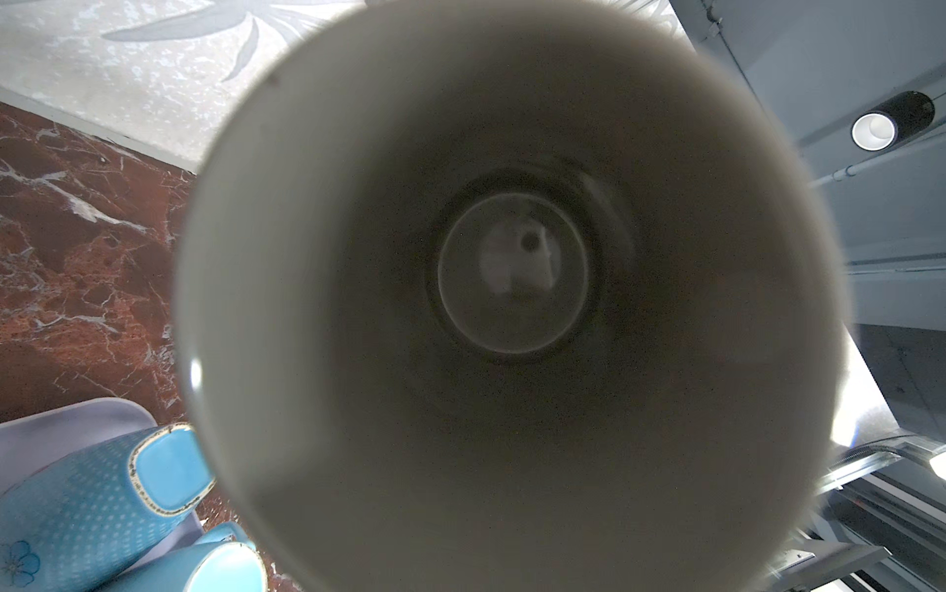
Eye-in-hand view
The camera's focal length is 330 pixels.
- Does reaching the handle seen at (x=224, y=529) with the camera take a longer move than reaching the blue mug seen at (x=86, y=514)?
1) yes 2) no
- 1) yes
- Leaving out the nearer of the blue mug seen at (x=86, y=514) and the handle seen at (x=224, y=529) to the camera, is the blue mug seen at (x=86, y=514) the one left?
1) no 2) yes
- 1) no
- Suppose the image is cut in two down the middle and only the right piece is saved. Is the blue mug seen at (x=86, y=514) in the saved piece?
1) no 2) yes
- 1) no
